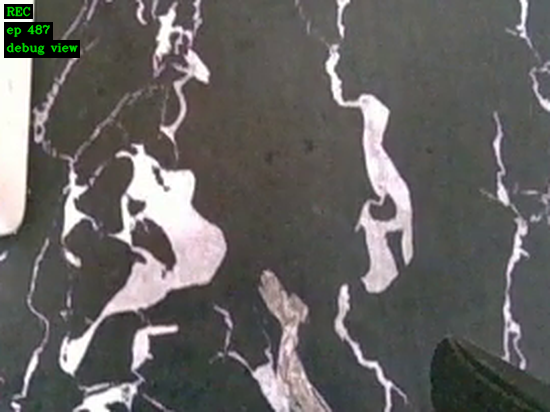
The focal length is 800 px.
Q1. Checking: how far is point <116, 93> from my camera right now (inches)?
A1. 8.1in or so.

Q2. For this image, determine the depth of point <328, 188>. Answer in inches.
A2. Its depth is about 7.8in.

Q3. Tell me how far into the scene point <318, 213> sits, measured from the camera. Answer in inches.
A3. Close to 7.7in.

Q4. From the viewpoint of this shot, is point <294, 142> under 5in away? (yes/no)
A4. No

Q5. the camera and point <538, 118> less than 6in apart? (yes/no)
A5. No

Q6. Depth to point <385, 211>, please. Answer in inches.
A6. The camera is 7.8in from point <385, 211>.

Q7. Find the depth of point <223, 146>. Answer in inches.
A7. Looks like 7.9in.

